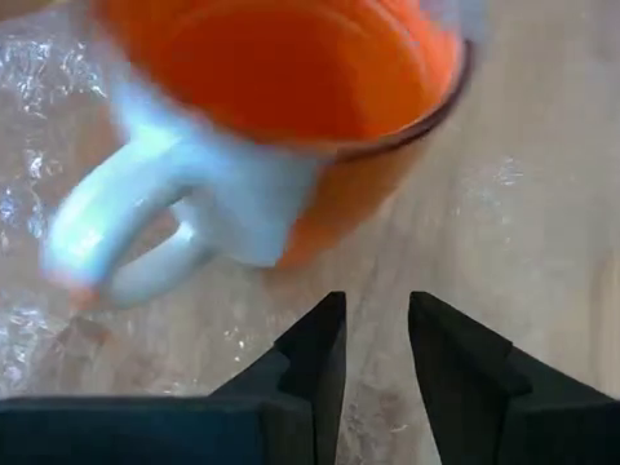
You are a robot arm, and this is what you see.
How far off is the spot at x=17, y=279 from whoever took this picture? Approximately 0.155 meters.
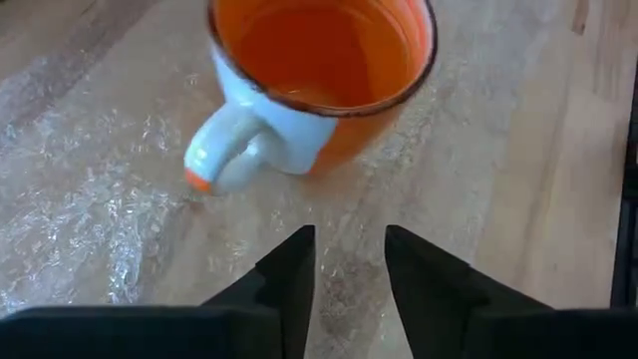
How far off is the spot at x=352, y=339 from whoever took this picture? Approximately 0.187 meters.
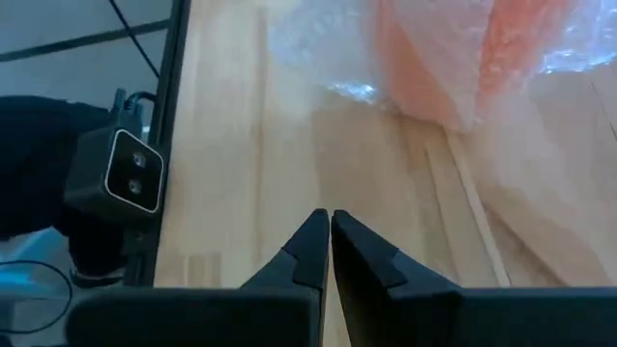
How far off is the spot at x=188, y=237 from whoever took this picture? Approximately 0.192 meters.
